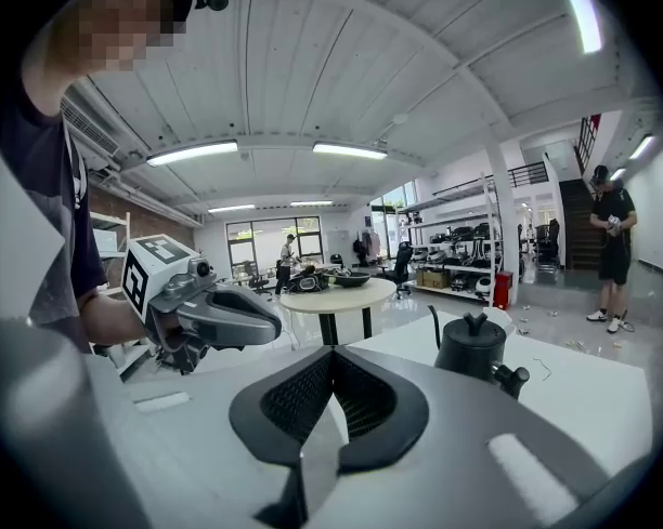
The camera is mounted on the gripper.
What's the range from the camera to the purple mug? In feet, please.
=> I can't answer that: there isn't a purple mug in the photo.
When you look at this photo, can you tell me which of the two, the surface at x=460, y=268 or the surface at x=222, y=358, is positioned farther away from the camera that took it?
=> the surface at x=460, y=268
